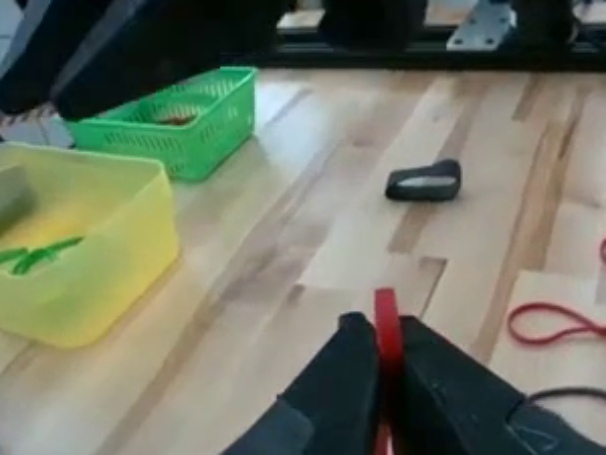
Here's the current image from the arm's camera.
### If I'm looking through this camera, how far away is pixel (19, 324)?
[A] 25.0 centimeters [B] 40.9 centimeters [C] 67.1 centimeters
[B] 40.9 centimeters

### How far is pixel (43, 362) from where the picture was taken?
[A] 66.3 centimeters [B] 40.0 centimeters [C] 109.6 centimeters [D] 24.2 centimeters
[B] 40.0 centimeters

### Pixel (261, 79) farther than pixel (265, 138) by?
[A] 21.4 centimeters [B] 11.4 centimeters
[B] 11.4 centimeters

